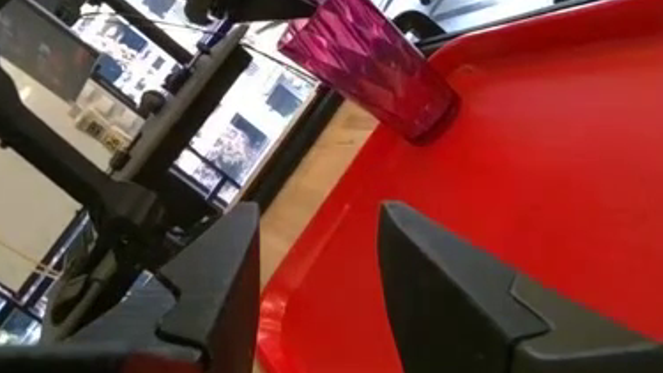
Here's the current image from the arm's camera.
The width of the cup is 2.8in.
Out of the tray and the cup, the one further from the camera is the cup.
